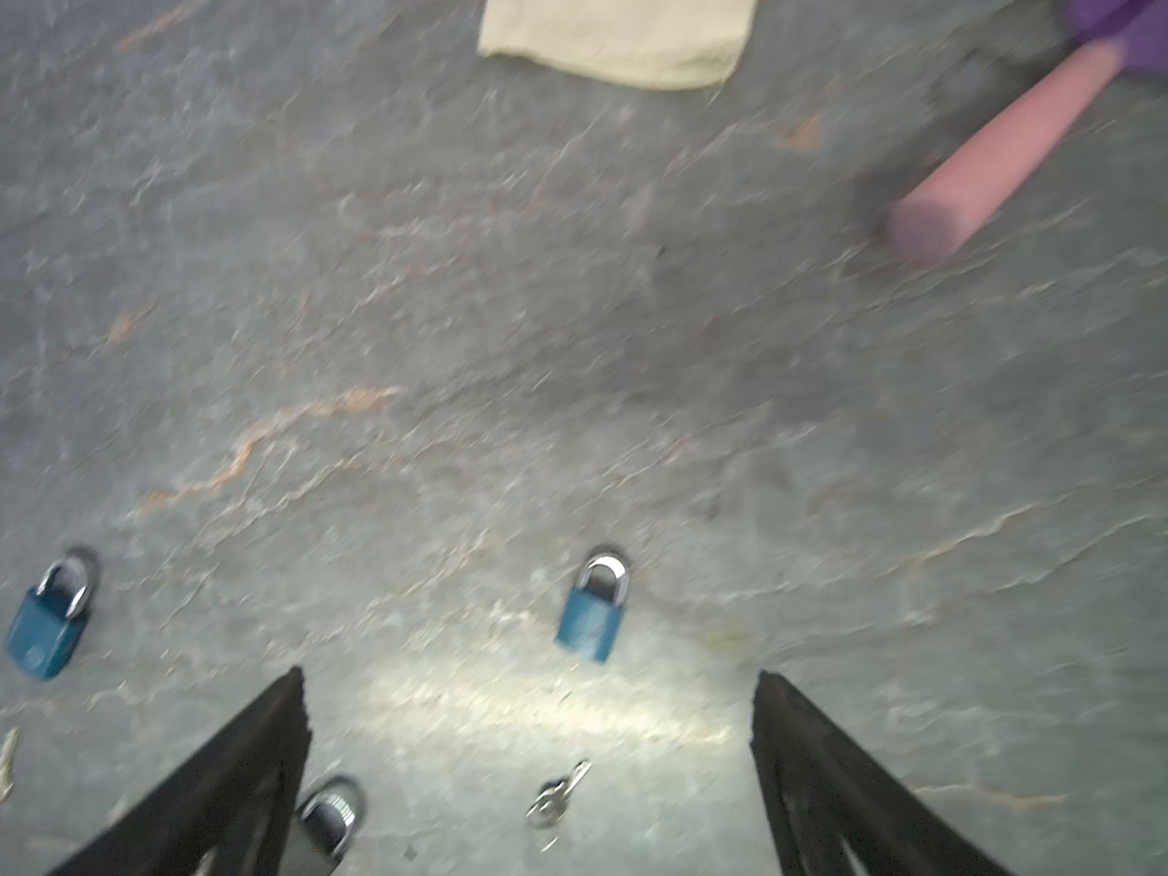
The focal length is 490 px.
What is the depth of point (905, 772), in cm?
19.8
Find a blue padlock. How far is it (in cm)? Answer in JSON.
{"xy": [591, 618], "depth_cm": 21.7}
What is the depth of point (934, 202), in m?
0.18
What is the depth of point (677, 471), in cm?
22.3
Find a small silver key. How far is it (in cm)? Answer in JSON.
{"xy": [552, 801], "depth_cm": 22.6}
